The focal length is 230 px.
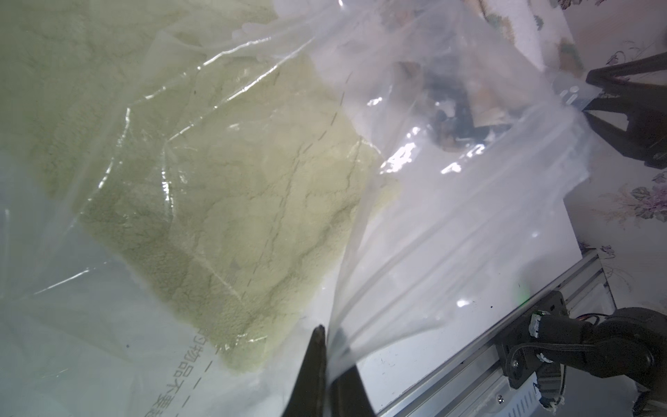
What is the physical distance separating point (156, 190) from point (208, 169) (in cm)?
4.3

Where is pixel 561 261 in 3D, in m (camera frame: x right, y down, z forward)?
(0.464, 0.103, 0.468)

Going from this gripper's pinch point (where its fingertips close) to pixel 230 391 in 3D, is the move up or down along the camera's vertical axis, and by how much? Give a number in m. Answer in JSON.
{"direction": "down", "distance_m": 0.096}

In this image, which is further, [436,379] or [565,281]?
[565,281]

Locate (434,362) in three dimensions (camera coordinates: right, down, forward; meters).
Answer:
(0.132, 0.186, 0.296)

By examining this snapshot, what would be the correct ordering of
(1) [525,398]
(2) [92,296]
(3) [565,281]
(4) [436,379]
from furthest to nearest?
1. (3) [565,281]
2. (1) [525,398]
3. (4) [436,379]
4. (2) [92,296]

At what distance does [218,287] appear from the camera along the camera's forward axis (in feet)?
0.67

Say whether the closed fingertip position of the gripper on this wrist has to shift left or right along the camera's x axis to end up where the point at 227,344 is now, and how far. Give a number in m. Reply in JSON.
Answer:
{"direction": "left", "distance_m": 0.089}

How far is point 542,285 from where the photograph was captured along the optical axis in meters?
0.42

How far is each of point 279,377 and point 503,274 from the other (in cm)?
37.3

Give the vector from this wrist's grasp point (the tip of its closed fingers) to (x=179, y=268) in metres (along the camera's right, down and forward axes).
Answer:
(-0.126, -0.002, 0.099)

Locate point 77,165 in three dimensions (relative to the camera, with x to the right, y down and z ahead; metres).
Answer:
(-0.191, -0.029, 0.175)

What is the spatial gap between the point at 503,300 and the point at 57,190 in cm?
53.8

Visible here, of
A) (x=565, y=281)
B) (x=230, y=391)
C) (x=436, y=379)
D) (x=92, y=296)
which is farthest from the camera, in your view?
(x=565, y=281)

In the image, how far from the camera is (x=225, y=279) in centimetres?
20.7

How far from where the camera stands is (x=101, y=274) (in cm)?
17.3

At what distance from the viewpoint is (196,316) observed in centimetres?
19.5

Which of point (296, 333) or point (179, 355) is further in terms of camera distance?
point (296, 333)

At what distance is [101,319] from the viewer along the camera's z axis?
0.17 meters

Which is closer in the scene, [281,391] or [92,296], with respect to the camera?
[92,296]

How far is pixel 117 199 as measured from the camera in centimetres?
18.3

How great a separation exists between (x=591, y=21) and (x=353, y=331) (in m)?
0.76

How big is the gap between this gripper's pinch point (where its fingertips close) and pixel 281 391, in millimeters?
167

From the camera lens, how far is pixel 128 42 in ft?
0.66

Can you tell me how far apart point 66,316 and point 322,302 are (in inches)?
7.69

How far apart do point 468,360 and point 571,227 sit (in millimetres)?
421

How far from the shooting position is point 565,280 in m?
0.46
